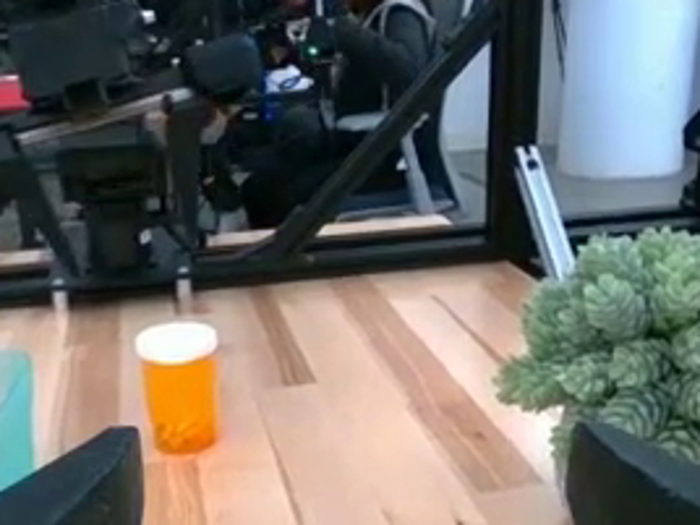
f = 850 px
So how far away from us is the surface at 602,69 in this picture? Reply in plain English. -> It's roughly 4.11 m from the lens.
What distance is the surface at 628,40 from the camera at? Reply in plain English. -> Approximately 4.04 m.
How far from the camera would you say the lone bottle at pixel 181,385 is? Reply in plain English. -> The camera is 0.46 m from the lone bottle at pixel 181,385.
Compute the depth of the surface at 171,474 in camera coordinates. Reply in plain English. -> The camera is 0.46 m from the surface at 171,474.
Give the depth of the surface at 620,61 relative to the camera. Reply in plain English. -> About 4.07 m.
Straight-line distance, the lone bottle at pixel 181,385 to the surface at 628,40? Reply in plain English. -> Straight line: 3.97 m.
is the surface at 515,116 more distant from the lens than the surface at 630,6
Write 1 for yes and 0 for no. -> 0
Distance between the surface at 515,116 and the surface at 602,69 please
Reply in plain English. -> It comes to 3.56 m.
